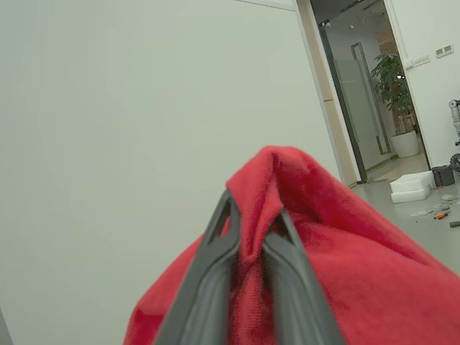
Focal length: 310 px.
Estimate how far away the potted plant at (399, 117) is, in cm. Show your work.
Real size ≈ 152.7 cm
Edge pixels: (382, 54), (410, 156)
Size in the image = sqrt((410 - 382)^2 + (156 - 54)^2) = 106 px
Depth = focal length * real size / size in the image = 310 * 152.7 / 106 = 446.6 cm
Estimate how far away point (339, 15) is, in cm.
414.0
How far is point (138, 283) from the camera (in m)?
0.577
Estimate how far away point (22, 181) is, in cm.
48.6
